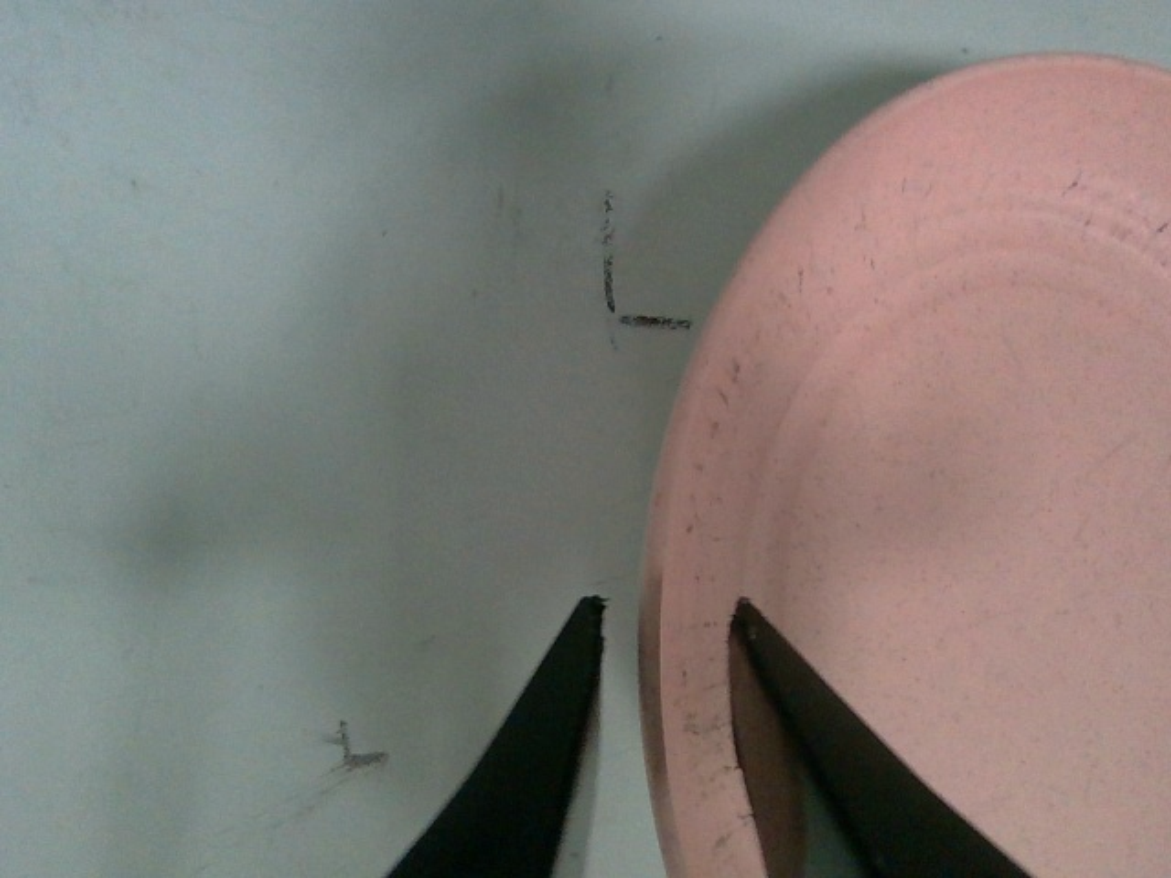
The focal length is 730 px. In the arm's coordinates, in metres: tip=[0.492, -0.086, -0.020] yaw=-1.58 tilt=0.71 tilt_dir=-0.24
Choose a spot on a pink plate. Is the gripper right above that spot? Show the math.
Pink plate: pixel (917, 452)
Where the gripper would land: (583, 593)
Error right in the image ≈ 0.068 m
Error up in the image ≈ 0.030 m
Image right, in the arm's axes = (cos(yaw), sin(yaw)) = (cos(-1.58), sin(-1.58)) = (-0.009, -1.000)
Image up, in the arm's axes = (-sin(yaw), cos(yaw)) = (1.000, -0.009)
Move = error right × image right + error up × image up = 0.068 × (-0.009, -1.000) + 0.030 × (1.000, -0.009) = (0.029, -0.068) m
Goal = tip + move = (0.492, -0.086) + (0.029, -0.068) = (0.521, -0.154) m
Length of the move = √(0.029² + (-0.068)²) = 0.074 m
Lined up (within 0.02 m)? 0.074 ≥ 0.02, so no
